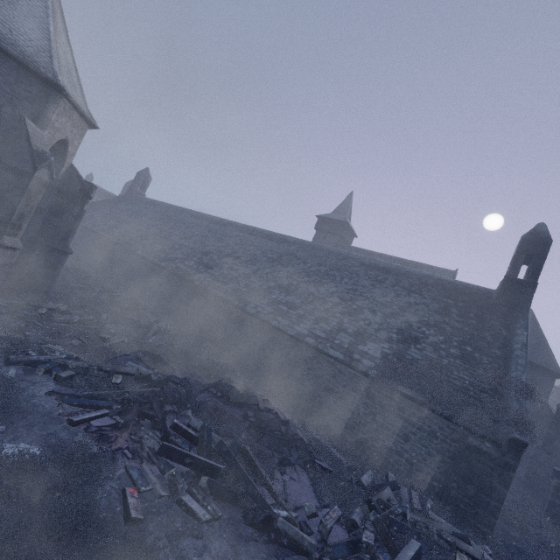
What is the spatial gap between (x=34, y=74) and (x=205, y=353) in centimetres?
1180

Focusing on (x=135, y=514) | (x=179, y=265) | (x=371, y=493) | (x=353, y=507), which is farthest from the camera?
(x=179, y=265)

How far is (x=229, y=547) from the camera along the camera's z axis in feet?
15.6

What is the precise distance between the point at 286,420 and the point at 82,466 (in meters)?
6.42

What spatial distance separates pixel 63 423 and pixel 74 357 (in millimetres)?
2858

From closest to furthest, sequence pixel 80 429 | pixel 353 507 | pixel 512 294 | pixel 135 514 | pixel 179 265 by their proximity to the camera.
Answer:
pixel 135 514
pixel 80 429
pixel 353 507
pixel 512 294
pixel 179 265

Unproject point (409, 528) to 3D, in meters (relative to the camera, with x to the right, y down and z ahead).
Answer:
(3.06, 5.89, 6.65)

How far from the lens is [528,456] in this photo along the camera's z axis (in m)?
20.0

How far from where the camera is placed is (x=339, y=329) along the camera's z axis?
13.1 metres

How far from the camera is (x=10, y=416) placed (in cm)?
529

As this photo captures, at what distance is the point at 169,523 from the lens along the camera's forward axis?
4.65 meters

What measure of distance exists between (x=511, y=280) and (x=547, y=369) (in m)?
12.3

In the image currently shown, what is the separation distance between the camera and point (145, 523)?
177 inches

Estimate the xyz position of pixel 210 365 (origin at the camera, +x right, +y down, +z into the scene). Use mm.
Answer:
(-2760, 3385, 11109)

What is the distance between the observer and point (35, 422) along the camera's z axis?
217 inches

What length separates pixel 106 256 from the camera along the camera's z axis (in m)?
24.5

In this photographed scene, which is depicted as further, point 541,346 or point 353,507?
point 541,346

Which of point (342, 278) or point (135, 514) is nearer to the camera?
point (135, 514)

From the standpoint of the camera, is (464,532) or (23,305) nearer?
(464,532)

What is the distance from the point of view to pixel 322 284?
1639 centimetres

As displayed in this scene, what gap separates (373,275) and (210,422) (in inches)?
502

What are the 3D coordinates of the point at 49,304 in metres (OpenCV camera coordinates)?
(-8.39, 0.91, 10.19)

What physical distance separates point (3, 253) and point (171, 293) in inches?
400
